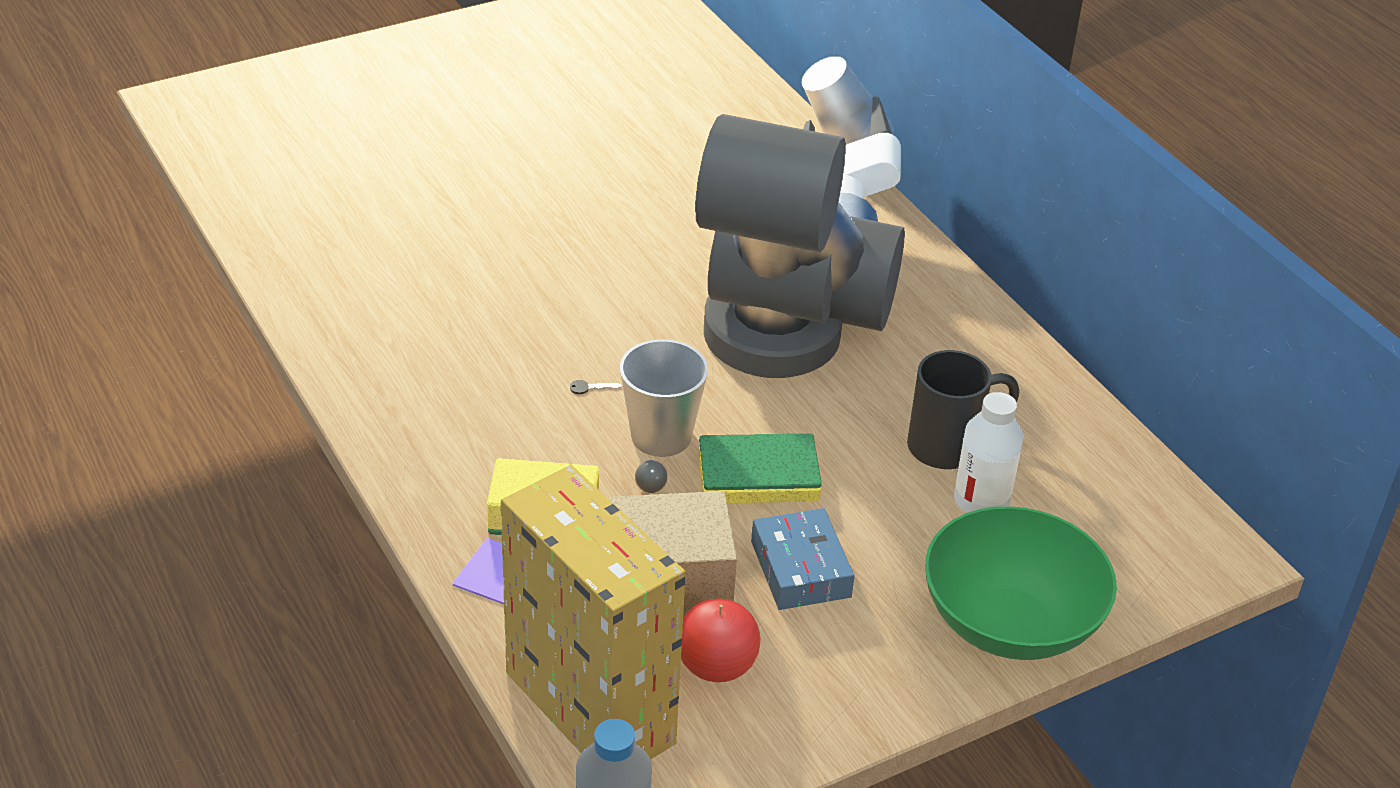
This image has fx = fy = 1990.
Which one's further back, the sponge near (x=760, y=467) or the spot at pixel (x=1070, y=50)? The spot at pixel (x=1070, y=50)
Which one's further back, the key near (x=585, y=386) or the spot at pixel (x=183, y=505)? The spot at pixel (x=183, y=505)
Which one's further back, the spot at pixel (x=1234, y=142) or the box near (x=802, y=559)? The spot at pixel (x=1234, y=142)
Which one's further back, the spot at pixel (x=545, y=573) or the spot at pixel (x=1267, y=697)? The spot at pixel (x=1267, y=697)
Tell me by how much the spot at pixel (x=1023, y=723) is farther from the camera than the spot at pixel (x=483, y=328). 0.42 m
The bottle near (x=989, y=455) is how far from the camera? 1.80 m
